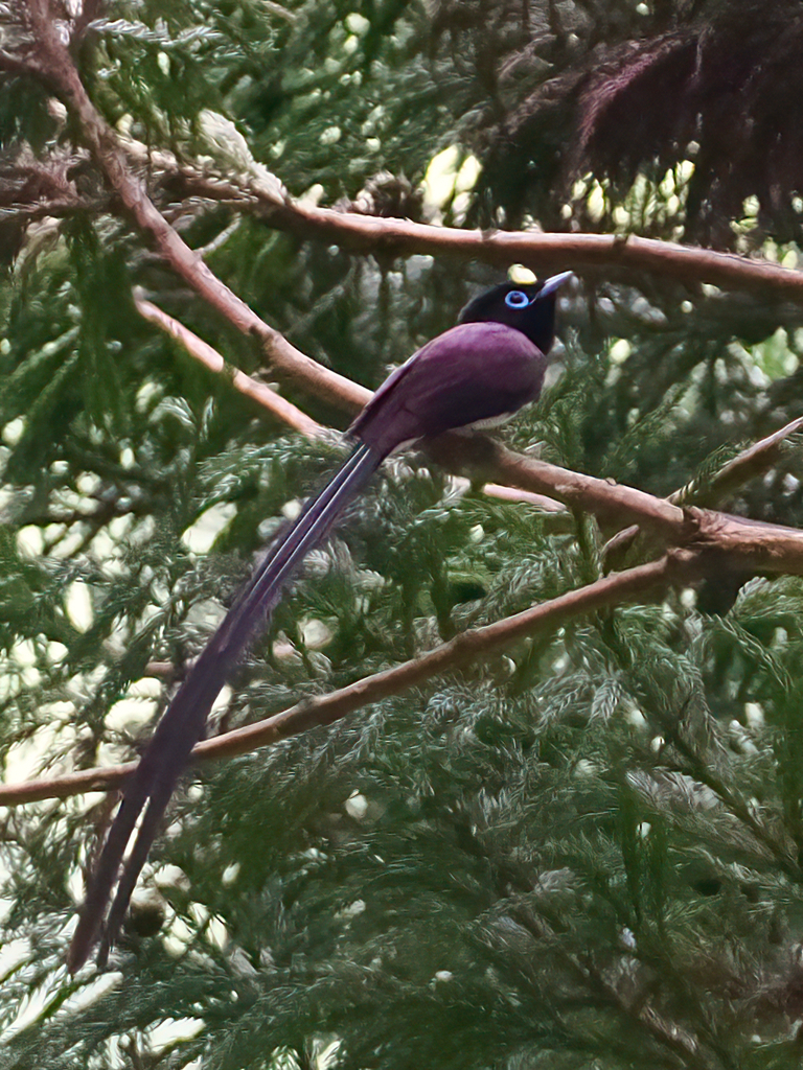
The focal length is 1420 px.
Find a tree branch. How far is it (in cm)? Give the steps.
Position in the image: (234, 373)
Edge pixels: (134, 299), (320, 436)
Span in the image = √((320 - 134)² + (436 - 299)²) = 231 px
Physical span ≈ 10.3 cm
Depth = focal length × physical span / span in the image = 1420 × 10.3 / 231 = 63.3 cm
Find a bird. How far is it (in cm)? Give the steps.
Position in the image: (383, 427)
Edge pixels: (67, 962), (565, 272)
Span in the image = √((565 - 67)² + (962 - 272)²) = 851 px
Physical span ≈ 35.5 cm
Depth = focal length × physical span / span in the image = 1420 × 35.5 / 851 = 59.2 cm
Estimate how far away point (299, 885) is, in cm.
57.2
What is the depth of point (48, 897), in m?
0.623
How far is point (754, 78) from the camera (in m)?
0.661
